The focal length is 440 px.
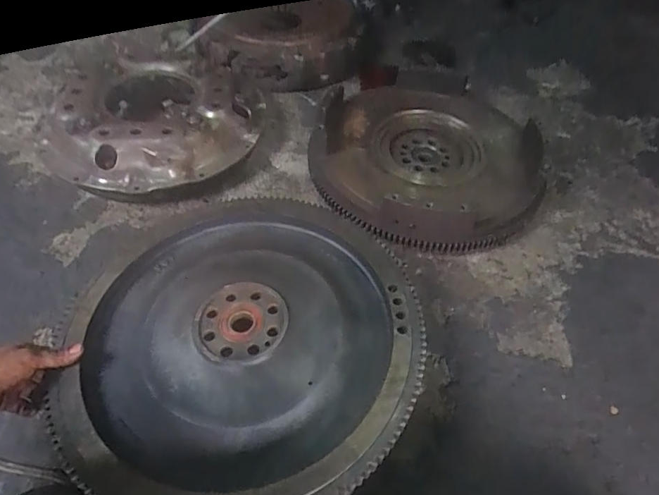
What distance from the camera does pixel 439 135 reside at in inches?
38.26

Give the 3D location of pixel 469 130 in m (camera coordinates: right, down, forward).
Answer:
(0.314, -0.262, 0.982)

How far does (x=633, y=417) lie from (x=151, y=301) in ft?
2.361

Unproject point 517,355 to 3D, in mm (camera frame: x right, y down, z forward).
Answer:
(297, 169, 687)

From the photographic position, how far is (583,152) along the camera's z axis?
1.007 m

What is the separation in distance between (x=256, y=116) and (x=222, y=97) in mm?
85

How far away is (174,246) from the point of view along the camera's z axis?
2.265 ft

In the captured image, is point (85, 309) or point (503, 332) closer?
point (85, 309)

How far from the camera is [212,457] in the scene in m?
0.492

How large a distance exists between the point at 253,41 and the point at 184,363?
751 mm

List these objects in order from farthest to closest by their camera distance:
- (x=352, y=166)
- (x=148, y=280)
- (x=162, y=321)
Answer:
1. (x=352, y=166)
2. (x=148, y=280)
3. (x=162, y=321)

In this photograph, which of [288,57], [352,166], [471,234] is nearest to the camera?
[471,234]

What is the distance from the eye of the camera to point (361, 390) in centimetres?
54.1

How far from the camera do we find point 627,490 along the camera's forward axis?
1.876ft

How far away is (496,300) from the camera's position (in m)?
0.744

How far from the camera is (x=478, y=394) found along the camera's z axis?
2.118 feet

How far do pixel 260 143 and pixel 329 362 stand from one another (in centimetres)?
55.3

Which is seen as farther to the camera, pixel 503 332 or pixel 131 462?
pixel 503 332

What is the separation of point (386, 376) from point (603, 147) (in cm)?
85.0

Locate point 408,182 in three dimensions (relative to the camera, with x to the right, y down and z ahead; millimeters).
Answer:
(151, -124, 844)

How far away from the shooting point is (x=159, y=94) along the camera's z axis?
3.231 feet

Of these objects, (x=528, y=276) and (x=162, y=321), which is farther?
(x=528, y=276)

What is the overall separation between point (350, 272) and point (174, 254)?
27.1 centimetres
